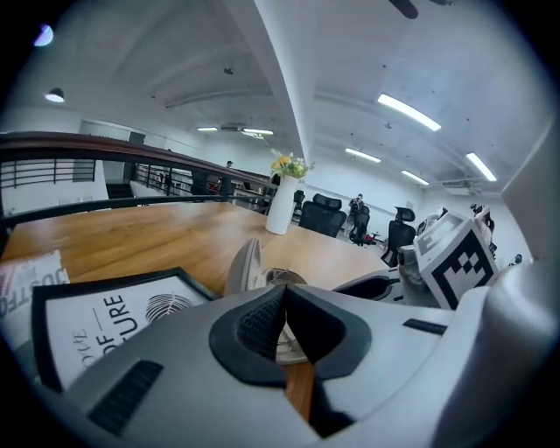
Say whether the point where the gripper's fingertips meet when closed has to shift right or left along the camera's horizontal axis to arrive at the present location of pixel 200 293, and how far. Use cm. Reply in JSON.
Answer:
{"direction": "left", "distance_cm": 12.6}

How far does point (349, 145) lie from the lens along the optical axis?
13.835 feet

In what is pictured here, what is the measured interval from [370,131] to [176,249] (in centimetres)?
484.3

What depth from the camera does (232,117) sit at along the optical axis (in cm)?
411.8

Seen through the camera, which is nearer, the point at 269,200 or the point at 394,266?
the point at 394,266

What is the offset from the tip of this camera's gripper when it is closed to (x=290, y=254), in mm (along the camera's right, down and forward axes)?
(19, 45, 279)

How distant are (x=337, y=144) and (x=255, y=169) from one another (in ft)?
11.360

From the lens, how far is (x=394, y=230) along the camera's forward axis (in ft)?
4.517

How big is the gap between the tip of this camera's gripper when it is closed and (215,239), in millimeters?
297

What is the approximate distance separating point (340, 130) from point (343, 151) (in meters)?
1.337

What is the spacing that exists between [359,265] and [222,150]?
6.641 m

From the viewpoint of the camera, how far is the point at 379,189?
4.566 metres

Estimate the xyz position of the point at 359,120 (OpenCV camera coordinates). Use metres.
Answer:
(2.122, -2.761, 2.755)

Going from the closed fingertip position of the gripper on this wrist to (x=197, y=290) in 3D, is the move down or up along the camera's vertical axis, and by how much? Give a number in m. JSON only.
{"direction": "down", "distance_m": 0.050}

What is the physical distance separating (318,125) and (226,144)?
403.2cm

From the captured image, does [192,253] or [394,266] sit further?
[394,266]

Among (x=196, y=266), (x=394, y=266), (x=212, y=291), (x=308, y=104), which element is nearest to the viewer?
(x=212, y=291)

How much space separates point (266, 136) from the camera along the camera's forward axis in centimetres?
491.6

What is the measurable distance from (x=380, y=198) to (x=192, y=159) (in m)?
6.089

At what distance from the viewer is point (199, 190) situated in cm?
270.6

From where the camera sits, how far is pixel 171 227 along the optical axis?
31.0 centimetres

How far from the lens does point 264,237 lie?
0.459 meters

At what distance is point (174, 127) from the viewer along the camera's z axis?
3.793 meters

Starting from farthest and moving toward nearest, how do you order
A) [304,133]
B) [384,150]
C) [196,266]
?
[384,150], [304,133], [196,266]

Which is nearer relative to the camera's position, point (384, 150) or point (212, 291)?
point (212, 291)

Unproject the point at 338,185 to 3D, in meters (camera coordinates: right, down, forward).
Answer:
(2.295, -1.436, 4.979)

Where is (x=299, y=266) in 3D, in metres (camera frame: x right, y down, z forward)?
(0.048, 0.117, 0.331)
